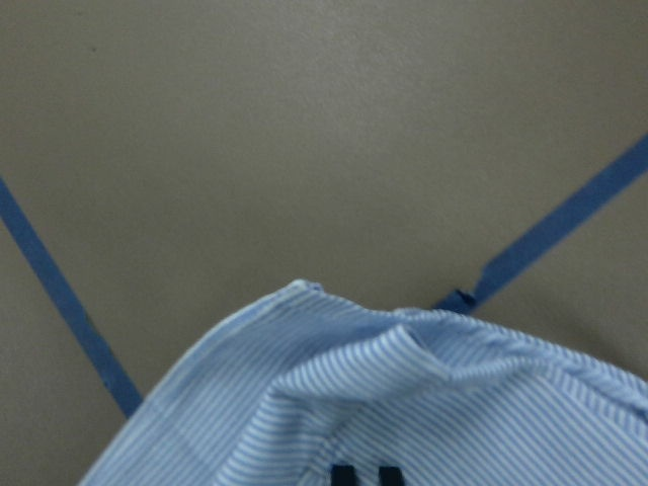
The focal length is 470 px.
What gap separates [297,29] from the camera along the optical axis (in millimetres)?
198

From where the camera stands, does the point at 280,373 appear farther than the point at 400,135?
No

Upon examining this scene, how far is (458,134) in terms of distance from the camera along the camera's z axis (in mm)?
176

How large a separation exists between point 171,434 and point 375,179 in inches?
4.65

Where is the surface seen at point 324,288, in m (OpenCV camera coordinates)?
(0.000, 0.018, 0.178)

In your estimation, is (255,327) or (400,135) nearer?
(255,327)

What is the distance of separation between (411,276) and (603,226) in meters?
0.069

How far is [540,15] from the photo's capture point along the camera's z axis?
0.578 ft

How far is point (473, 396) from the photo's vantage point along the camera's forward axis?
148 mm

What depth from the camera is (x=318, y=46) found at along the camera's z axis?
194mm

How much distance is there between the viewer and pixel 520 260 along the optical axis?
167mm

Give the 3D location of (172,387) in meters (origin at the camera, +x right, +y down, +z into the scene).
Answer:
(-0.054, 0.051, 0.165)

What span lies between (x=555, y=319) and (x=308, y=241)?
93 mm

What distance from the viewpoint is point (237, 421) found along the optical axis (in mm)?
161

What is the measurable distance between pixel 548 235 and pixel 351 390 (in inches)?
3.50

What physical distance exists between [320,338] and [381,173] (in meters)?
0.067

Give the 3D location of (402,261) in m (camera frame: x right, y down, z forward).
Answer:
(0.029, 0.008, 0.175)

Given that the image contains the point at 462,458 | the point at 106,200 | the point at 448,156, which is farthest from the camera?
the point at 106,200

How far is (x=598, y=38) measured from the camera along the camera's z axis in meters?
0.170

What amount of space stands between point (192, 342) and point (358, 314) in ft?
0.232

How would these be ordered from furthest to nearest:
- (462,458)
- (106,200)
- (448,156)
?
(106,200), (448,156), (462,458)

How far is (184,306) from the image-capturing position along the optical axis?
188mm

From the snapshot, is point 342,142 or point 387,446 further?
point 342,142
